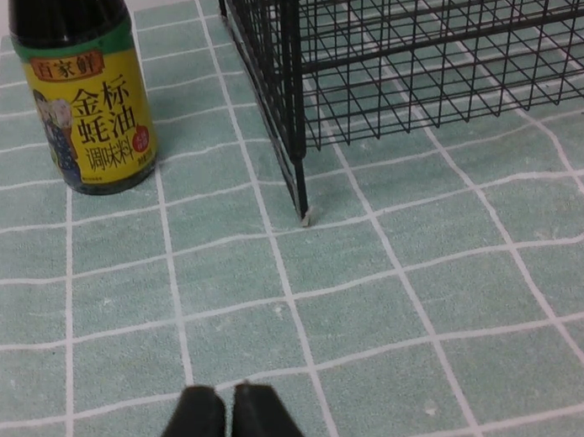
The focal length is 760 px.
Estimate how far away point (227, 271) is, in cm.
34.0
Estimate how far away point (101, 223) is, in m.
0.378
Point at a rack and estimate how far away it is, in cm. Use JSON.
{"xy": [485, 10], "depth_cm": 48.9}
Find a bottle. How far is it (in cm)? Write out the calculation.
Location: (70, 23)
Endpoints: (25, 74), (135, 50)
Span in the image = √((135 - 25)² + (74 - 50)²) = 113 px
Physical span ≈ 5.2 cm
Depth = focal length · physical span / span in the image = 760 · 5.2 / 113 = 35.0 cm
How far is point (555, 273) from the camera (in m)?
0.316
